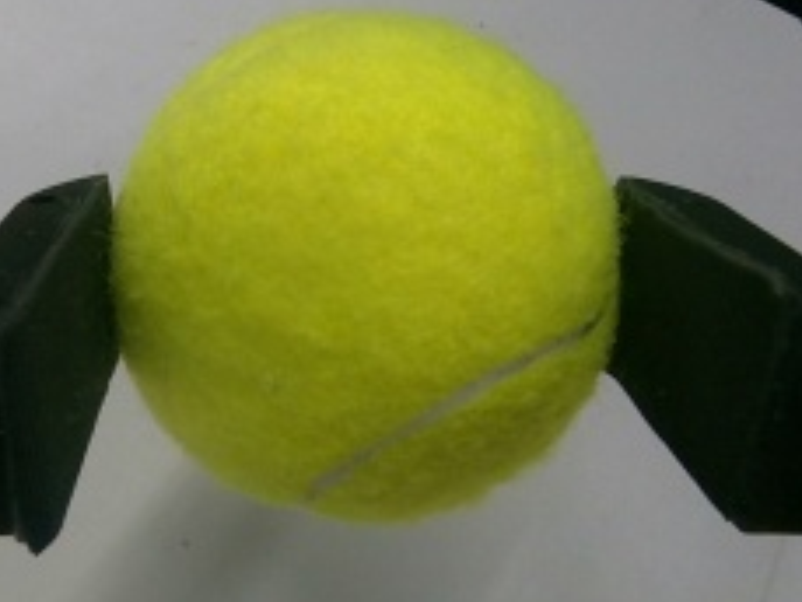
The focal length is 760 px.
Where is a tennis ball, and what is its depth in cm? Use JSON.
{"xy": [365, 246], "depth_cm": 8.8}
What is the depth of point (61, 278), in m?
0.089
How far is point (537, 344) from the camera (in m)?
0.092
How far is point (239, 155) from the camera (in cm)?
9.1
